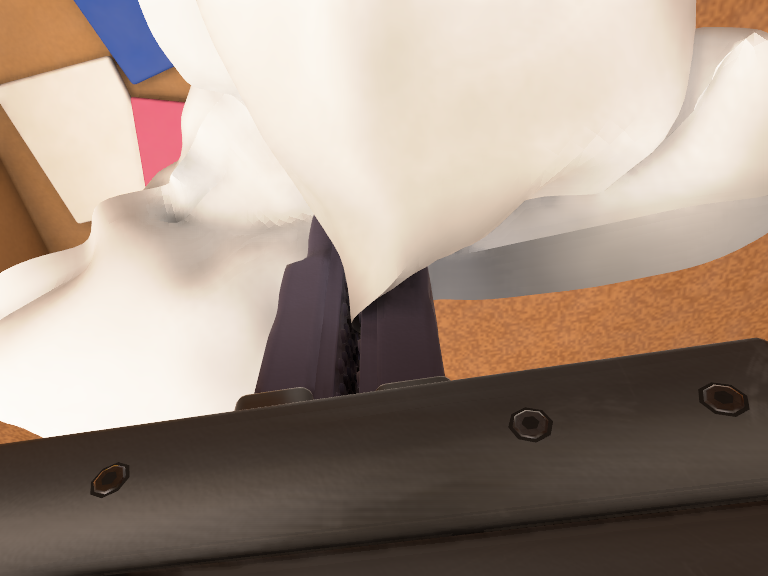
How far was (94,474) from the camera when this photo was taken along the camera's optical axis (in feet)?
0.21

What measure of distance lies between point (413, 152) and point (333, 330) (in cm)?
3.8

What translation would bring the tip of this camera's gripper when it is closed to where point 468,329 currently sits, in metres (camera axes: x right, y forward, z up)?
(0.132, 0.636, -0.079)

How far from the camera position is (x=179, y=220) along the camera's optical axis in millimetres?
182

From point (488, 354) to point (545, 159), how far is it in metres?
0.76

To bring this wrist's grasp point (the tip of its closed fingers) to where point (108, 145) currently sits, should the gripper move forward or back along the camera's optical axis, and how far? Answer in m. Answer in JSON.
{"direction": "forward", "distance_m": 0.447}

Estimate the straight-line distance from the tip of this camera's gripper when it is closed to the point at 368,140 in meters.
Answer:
0.07

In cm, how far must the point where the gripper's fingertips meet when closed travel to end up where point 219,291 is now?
4.6

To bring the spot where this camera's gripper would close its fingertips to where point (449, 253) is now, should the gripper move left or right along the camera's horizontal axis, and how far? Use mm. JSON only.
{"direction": "right", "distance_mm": 17}

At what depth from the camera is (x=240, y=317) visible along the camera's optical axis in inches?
6.09

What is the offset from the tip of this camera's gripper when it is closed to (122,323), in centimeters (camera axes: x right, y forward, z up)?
(-7.2, 0.5, -2.8)

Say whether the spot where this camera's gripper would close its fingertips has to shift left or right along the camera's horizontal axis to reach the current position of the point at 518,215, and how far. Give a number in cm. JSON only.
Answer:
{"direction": "right", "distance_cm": 3.8}

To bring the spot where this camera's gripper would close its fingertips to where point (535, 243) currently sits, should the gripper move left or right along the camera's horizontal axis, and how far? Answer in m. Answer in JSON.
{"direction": "right", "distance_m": 0.043}

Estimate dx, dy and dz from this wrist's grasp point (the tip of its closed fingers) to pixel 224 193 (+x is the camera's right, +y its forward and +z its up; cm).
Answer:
(-4.9, 2.9, 1.5)

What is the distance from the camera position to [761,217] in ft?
0.29

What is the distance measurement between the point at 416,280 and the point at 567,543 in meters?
0.07

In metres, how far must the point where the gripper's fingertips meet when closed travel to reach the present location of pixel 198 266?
0.05

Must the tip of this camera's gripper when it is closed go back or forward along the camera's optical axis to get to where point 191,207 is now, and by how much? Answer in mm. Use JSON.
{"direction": "forward", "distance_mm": 29}

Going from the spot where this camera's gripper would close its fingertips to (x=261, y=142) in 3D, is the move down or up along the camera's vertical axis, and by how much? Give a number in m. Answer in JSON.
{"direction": "up", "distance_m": 0.028}

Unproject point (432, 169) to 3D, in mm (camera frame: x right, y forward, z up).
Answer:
(7, 81, 18)
